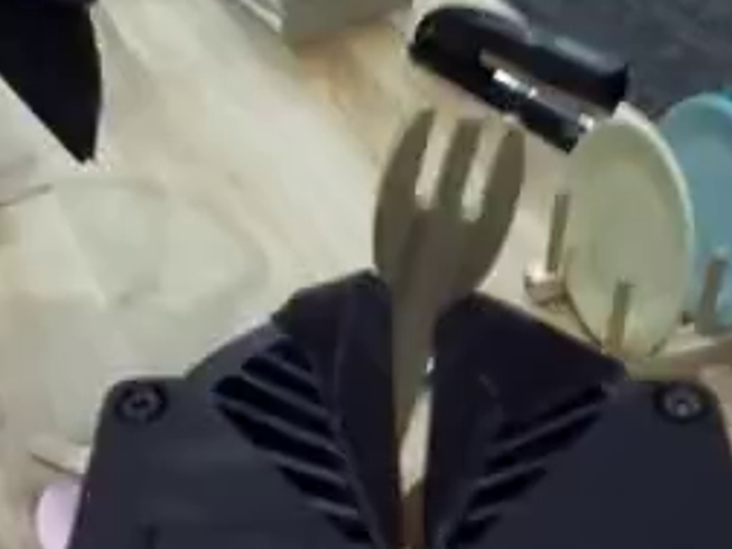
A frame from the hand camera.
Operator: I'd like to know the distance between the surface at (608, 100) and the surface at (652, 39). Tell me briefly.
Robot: Somewhere around 1603 millimeters.
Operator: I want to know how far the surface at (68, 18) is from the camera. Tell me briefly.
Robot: 423 millimeters from the camera.
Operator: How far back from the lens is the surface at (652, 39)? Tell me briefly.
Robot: Looks like 2141 millimeters.
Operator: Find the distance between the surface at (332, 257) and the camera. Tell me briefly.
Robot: 606 millimeters or so.
